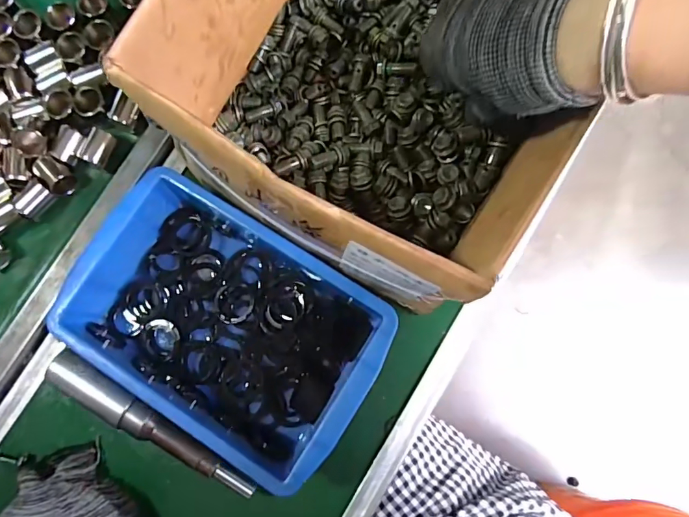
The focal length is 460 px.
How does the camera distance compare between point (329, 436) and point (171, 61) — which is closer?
point (171, 61)

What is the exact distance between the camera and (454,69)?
0.239 meters

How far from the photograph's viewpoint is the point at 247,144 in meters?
0.340

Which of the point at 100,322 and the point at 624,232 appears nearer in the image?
the point at 100,322

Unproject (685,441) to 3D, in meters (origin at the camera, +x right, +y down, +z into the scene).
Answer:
(0.774, 0.423, 1.144)

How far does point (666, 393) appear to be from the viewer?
3.820ft

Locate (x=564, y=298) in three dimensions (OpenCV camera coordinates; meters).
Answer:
(0.525, 0.099, 1.179)

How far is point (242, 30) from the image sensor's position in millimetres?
307

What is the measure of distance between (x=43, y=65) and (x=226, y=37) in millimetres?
186

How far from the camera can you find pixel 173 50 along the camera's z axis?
9.86 inches

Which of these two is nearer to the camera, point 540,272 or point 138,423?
point 138,423

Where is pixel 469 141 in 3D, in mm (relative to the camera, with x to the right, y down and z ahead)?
(81, -78, 320)

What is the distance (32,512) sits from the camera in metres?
0.290

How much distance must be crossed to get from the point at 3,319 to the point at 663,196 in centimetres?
129.8

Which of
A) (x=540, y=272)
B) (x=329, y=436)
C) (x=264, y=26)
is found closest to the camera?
(x=329, y=436)

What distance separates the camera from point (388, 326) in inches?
11.67

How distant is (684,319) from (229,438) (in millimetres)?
1210

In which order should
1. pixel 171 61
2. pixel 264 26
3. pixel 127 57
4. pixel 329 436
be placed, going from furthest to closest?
pixel 264 26
pixel 329 436
pixel 171 61
pixel 127 57

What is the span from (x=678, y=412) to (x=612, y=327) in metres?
0.230

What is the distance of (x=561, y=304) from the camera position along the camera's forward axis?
117.9cm

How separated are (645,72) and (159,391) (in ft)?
1.013

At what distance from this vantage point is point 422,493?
0.423 meters

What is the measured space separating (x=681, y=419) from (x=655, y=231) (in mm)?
441
